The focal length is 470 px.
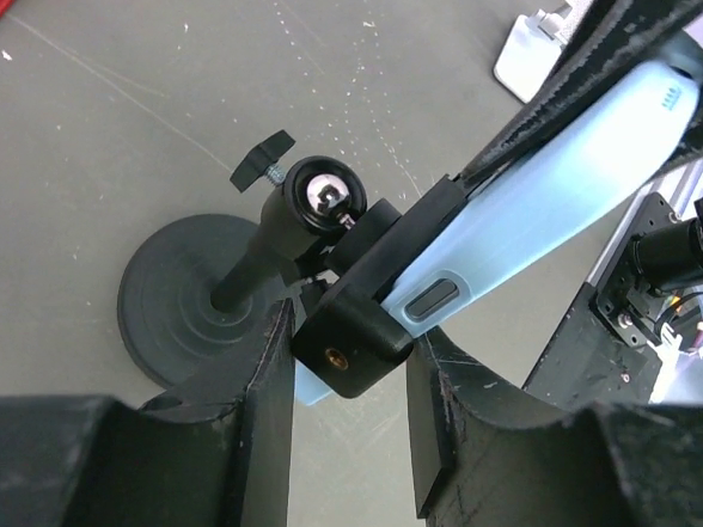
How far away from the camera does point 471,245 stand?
86 millimetres

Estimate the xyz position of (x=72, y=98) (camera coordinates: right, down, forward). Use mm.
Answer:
(-172, -101, 282)

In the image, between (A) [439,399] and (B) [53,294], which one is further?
(B) [53,294]

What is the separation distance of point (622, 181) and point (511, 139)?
3.5 centimetres

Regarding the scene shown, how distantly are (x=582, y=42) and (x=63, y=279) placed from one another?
26.8 cm

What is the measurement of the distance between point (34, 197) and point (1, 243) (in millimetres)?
30

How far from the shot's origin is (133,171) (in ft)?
0.94

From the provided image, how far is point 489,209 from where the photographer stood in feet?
0.27

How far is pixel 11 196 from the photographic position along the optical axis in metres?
0.25

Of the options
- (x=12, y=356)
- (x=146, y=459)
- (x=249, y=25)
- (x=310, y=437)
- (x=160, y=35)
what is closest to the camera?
(x=146, y=459)

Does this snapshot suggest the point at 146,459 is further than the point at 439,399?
No

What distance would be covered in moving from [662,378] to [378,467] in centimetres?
32.0

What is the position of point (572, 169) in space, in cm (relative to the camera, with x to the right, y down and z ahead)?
(3.3, -1.4, 6.9)

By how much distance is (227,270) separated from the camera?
0.29m

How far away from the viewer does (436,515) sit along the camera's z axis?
0.287 ft

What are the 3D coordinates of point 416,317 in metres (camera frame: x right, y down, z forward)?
(0.014, 0.012, 0.104)

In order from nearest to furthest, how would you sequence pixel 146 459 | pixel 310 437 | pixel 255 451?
pixel 146 459 → pixel 255 451 → pixel 310 437

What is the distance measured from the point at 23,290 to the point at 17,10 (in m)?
0.18

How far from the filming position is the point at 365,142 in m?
0.37

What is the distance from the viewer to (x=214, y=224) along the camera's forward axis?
0.970 feet

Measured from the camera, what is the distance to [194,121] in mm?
314

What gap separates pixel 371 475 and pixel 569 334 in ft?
0.74

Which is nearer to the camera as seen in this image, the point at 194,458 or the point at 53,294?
the point at 194,458
